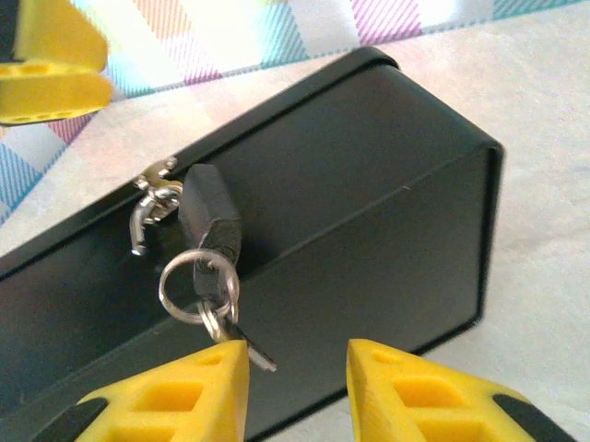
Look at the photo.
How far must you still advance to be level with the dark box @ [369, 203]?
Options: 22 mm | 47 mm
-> 47 mm
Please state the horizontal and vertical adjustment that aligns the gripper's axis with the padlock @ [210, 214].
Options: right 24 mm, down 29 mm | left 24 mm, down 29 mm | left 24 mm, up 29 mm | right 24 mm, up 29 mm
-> left 24 mm, up 29 mm
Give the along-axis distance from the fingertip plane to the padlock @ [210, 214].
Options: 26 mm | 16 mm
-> 26 mm
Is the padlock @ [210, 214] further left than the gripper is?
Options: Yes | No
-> Yes
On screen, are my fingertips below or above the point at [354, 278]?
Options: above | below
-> below
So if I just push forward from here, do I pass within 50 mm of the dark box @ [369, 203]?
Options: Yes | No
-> Yes
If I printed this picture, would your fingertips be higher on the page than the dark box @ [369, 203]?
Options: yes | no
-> no
